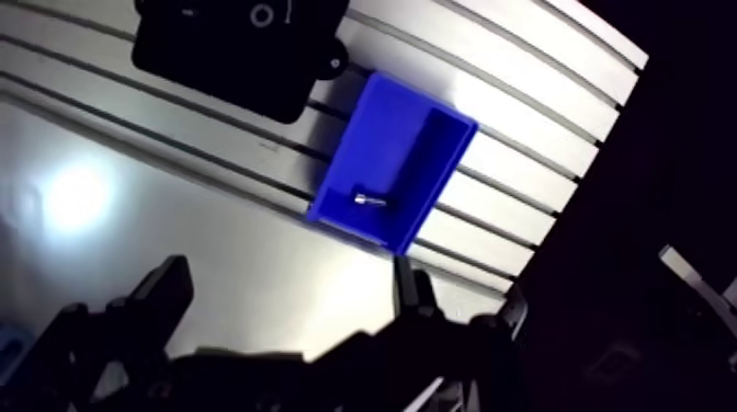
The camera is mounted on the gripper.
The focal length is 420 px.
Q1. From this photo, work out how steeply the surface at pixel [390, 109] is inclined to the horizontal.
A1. 1 deg.

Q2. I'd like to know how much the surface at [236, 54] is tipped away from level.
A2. 0 deg.

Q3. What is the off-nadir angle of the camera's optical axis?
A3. 25 deg.

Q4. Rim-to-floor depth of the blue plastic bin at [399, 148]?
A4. 2.7 inches.

